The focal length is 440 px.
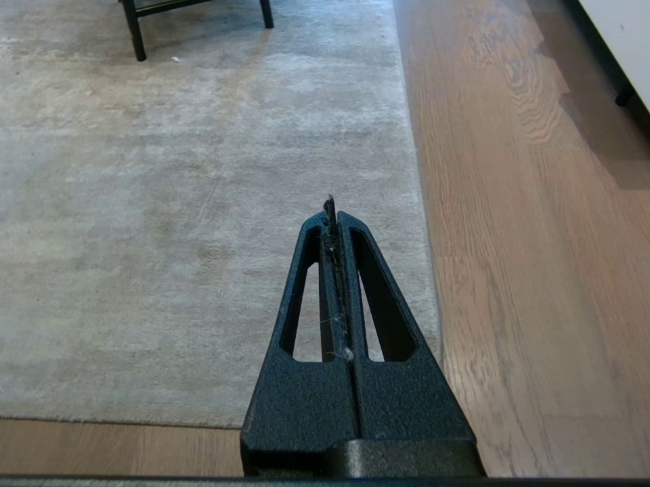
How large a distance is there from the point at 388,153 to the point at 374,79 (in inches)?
11.17

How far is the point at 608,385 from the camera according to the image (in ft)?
2.396

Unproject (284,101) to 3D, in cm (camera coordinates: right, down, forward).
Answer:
(-10.7, -36.7, 112.9)

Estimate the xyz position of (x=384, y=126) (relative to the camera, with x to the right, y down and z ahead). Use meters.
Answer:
(0.142, -0.286, 1.080)

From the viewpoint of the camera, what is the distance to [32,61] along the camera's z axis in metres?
1.223

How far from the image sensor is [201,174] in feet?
3.215

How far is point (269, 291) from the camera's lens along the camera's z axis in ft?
2.668

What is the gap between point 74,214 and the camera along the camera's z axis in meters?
0.906

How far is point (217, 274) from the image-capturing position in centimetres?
83.3

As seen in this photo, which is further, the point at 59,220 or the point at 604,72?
the point at 604,72

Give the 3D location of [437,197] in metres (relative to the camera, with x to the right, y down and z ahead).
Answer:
(0.241, -0.099, 0.958)

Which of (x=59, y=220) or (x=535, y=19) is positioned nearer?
(x=59, y=220)

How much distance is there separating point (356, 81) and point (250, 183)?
0.450 m

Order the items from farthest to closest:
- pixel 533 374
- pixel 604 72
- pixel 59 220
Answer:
pixel 604 72 → pixel 59 220 → pixel 533 374

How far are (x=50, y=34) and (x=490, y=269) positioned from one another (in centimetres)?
144.7

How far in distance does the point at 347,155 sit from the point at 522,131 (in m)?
0.433

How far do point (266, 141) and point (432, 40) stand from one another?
2.086 feet

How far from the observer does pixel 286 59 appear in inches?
48.71

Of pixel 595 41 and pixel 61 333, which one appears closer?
pixel 61 333

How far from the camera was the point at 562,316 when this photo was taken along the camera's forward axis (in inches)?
31.49

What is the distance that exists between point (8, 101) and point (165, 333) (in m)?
0.863

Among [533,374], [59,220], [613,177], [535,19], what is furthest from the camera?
[535,19]

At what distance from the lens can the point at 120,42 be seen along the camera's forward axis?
1277 millimetres
